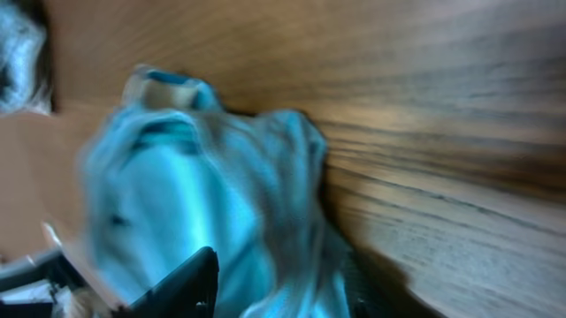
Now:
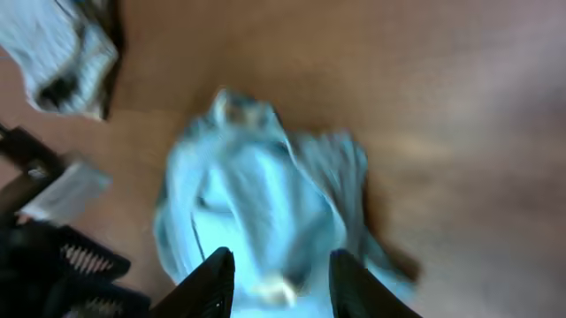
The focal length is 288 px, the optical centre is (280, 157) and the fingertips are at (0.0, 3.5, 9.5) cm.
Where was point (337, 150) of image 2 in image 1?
[277, 133]
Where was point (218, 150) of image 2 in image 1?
[114, 150]
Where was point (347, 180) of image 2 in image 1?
[291, 174]
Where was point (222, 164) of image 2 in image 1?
[121, 168]
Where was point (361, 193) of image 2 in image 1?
[317, 186]
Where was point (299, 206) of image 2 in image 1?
[221, 219]
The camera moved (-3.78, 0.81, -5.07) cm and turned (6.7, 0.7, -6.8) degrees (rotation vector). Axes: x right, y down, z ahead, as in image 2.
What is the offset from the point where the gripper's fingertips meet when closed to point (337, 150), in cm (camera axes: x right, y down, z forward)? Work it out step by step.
Match in image 1: (277, 133)
Lens distortion: small
Without the rotation = (277, 133) rotated by (-6.7, -0.7, 6.8) degrees = (274, 166)
Parallax in x = 274 - 337 = -63 px
Pixels from centre = 274 - 280 = -6 px
Depth = (focal length × move right - pixels from centre × move ahead) / parallax = (288 × (-3.78) - (-6) × (-5.07)) / (-63) = (-1088.64 - 30.42) / (-63) = -1119.06 / (-63) = 17.8 cm
Right of the camera = (x - centre x) × depth / focal length = (337 - 280) × 17.8 / 288 = 3.5 cm
Down from the camera = (y - centre y) × depth / focal length = (150 - 157) × 17.8 / 288 = -0.4 cm
From the fingertips = (right, down, depth) - fingertips = (3.5, -0.4, 17.8) - (0.0, 3.5, 9.5) = (3.5, -3.9, 8.3) cm
Would closing now pinch that exact spot? no
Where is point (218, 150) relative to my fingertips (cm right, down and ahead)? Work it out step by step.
Match in image 1: (114, 150)
Lens distortion: small
Without the rotation = (114, 150) rotated by (-6.7, -0.7, 6.8) degrees = (109, 164)
Parallax in x = 109 - 218 = -109 px
Pixels from centre = 109 - 280 = -171 px
Depth = (focal length × move right - pixels from centre × move ahead) / parallax = (288 × (-3.78) - (-171) × (-5.07)) / (-109) = (-1088.64 - 866.97) / (-109) = -1955.61 / (-109) = 17.9 cm
Right of the camera = (x - centre x) × depth / focal length = (218 - 280) × 17.9 / 288 = -3.9 cm
Down from the camera = (y - centre y) × depth / focal length = (150 - 157) × 17.9 / 288 = -0.4 cm
From the fingertips = (right, down, depth) - fingertips = (-3.9, -0.4, 17.9) - (0.0, 3.5, 9.5) = (-3.9, -3.9, 8.4) cm
Would closing now pinch that exact spot? no
